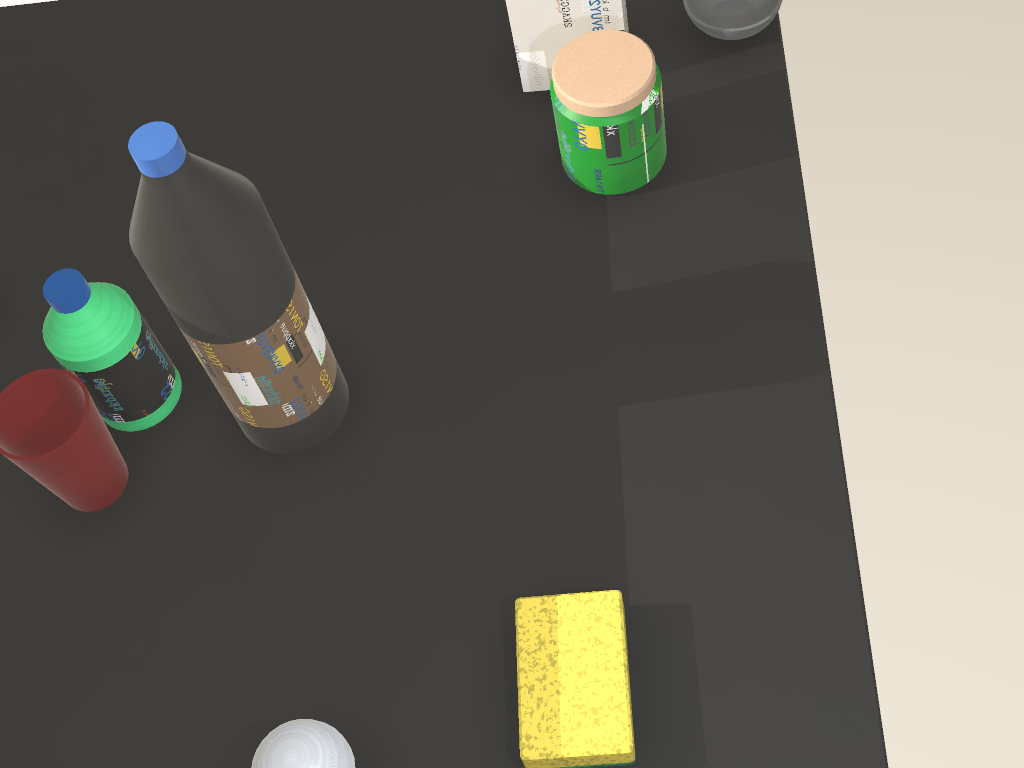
**Question:** What's the z-distance of the sponge located at (574, 681) from the camera? Give it in inches. Digits only.
**Answer:** 37.1

**Question:** For this photo, is the bottle located at (234, 293) or the jar located at (609, 111) closer to the camera?
**Answer:** bottle

**Question:** I'd like the distance from the camera to the point at (578, 157). Give it in inches. Digits only.
**Answer:** 45.1

**Question:** Guess how far the cup located at (47, 425) is from the lens. Give it in inches. Digits only.
**Answer:** 42.4

**Question:** camera to the point at (621, 40) distance pls
Give it in inches. Digits only.
**Answer:** 44.0

**Question:** Please report the distance between the lens and the point at (604, 86). Give it in inches. Digits only.
**Answer:** 43.2

